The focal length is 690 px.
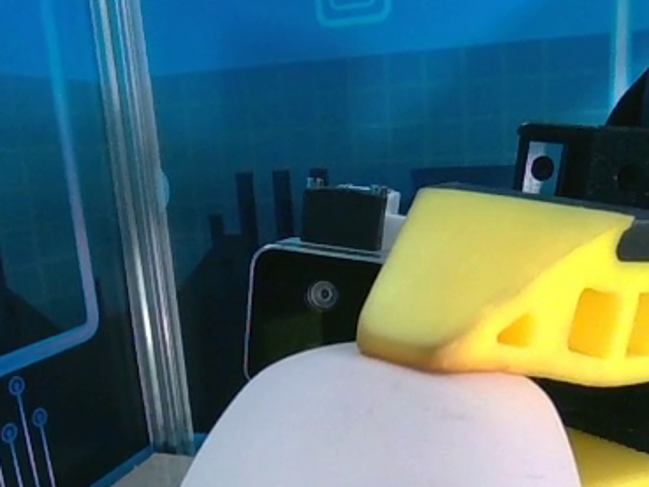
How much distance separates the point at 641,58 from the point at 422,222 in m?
0.577

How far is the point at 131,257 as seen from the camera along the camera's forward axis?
777mm

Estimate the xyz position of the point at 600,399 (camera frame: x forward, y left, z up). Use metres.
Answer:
(0.140, -0.059, -0.033)

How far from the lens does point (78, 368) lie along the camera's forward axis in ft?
2.330

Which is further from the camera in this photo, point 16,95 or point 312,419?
point 16,95

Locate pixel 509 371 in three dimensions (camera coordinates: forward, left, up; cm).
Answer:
(8.8, -2.4, -1.7)

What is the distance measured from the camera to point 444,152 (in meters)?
0.667

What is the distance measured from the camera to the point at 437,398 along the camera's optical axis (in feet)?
0.258

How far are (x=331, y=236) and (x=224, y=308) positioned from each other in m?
0.608

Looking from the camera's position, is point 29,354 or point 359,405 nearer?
point 359,405

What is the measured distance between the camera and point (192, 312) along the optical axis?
80.0 cm

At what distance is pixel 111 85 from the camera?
29.53 inches

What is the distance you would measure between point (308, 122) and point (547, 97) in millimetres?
236

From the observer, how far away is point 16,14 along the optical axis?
25.96 inches

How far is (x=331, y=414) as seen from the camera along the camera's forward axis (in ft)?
0.251

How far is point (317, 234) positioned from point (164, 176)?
619 millimetres

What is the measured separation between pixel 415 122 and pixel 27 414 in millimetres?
461

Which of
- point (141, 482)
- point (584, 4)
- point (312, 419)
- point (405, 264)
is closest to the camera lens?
point (312, 419)

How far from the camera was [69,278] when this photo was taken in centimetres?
70.4

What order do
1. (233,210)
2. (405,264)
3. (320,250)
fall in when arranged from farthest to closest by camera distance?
(233,210), (320,250), (405,264)

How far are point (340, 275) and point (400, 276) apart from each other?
86 mm

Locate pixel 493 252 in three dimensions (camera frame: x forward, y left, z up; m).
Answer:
(0.093, -0.023, -0.001)

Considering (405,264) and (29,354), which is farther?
(29,354)
